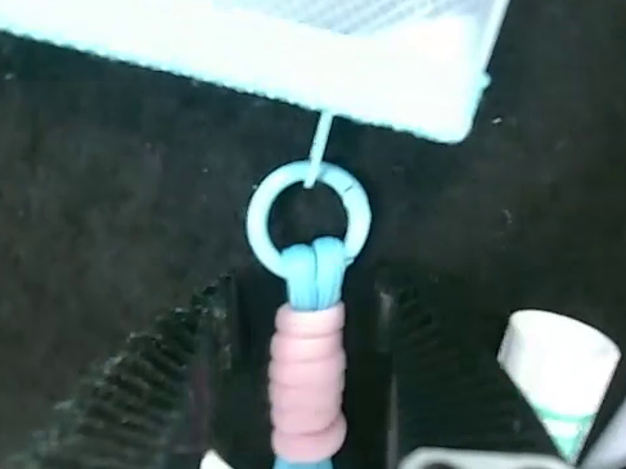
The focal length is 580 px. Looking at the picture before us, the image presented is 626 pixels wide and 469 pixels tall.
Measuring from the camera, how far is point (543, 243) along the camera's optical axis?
0.405 feet

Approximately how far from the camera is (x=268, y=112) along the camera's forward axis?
0.113 m

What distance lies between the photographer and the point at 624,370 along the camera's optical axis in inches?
5.24

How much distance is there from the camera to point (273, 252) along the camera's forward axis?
0.118m

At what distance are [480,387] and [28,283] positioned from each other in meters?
0.091

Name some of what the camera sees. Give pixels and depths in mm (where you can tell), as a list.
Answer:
- blue ring [307,216]
- white-capped stick [561,366]: 114 mm

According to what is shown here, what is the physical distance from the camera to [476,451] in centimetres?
8.3

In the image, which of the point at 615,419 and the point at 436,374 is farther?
the point at 615,419

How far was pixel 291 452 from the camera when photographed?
0.117m

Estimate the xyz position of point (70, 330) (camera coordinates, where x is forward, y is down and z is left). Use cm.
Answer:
(12.4, 2.1, 5.2)

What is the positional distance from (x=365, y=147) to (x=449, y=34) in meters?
0.026

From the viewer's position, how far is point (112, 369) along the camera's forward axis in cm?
9.9

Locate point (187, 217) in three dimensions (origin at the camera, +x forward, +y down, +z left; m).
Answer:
(0.118, -0.003, 0.026)

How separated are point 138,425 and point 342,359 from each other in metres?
0.044

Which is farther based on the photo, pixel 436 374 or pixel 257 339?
pixel 257 339

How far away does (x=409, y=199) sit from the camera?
11.9 cm

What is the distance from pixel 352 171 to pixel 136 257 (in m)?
0.048
